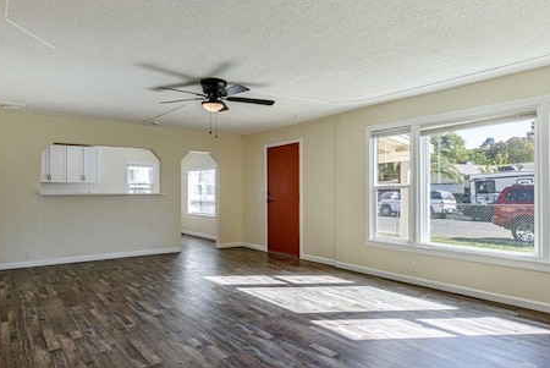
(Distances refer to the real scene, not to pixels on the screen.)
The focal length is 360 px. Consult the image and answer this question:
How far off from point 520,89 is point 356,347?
3174 mm

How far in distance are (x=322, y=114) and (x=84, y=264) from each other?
453 centimetres

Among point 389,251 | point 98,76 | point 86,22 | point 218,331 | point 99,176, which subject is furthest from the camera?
point 99,176

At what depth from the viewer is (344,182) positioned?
5.79 meters

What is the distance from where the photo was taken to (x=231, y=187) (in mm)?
7824

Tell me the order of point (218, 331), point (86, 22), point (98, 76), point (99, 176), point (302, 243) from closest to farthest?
1. point (86, 22)
2. point (218, 331)
3. point (98, 76)
4. point (302, 243)
5. point (99, 176)

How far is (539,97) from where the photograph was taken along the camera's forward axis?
3891 mm

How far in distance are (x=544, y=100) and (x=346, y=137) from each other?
2449mm

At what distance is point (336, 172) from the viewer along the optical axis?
5913mm

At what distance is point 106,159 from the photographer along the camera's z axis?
336 inches

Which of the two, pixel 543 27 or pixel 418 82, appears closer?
pixel 543 27

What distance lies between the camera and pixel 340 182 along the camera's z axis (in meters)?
5.85

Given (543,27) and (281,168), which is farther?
(281,168)

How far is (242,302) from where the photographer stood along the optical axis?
12.7ft

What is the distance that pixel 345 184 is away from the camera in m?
5.76

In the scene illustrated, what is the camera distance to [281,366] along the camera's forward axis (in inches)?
98.1

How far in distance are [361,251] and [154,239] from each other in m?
3.74

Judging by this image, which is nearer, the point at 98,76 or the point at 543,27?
the point at 543,27

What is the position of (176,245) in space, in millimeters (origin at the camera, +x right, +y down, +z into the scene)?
(-1958, 1208, 6914)

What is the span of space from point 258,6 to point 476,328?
10.6ft

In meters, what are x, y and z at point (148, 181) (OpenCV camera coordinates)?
(-3.45, -0.06, 9.46)

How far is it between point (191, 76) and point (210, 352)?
8.92 ft

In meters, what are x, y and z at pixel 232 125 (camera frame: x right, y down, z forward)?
(-0.81, -1.09, 6.71)
